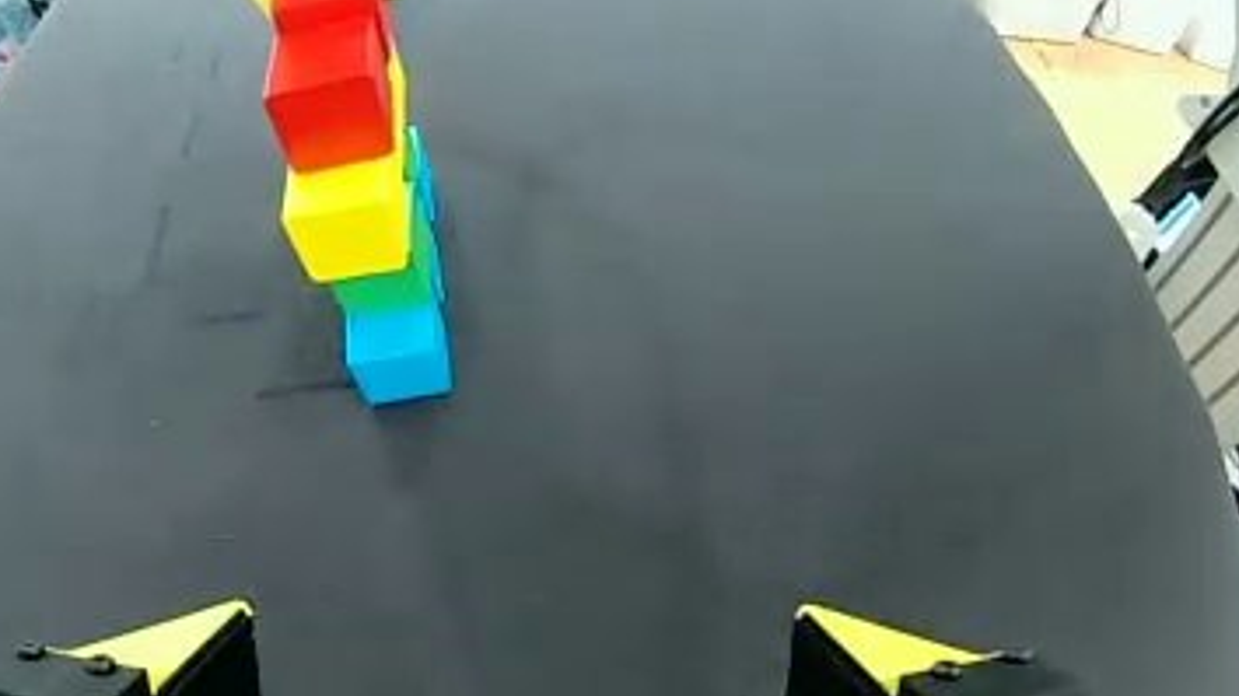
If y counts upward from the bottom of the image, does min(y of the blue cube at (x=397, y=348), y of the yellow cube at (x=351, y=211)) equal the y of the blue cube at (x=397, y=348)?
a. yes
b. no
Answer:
a
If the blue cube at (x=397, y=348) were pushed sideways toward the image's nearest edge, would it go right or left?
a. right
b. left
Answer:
b
